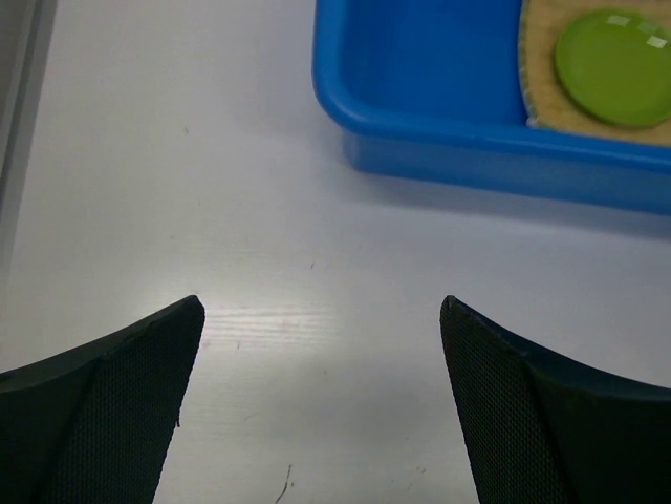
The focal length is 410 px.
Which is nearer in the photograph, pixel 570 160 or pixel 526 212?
pixel 570 160

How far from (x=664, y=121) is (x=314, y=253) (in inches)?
16.18

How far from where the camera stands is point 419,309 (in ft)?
1.309

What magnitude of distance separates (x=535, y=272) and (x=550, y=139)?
0.169 meters

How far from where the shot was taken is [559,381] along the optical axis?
2.91 inches

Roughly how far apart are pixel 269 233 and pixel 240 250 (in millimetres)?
33

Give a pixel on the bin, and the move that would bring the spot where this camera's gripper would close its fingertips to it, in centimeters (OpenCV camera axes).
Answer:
[440,142], offset (8.0, -9.6, 13.8)

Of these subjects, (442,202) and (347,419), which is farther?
(442,202)

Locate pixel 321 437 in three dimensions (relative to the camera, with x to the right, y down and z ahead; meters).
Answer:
(-0.013, 0.162, 0.368)

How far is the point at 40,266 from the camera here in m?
0.384

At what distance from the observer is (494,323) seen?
0.110 metres

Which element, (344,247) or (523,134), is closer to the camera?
(523,134)

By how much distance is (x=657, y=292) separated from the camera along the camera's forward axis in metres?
0.418

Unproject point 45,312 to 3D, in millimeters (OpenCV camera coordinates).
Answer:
(-267, 52, 375)

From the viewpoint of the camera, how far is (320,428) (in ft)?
1.212

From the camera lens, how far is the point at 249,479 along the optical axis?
357 millimetres

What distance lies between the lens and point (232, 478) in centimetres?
35.6

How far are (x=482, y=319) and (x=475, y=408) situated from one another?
25mm
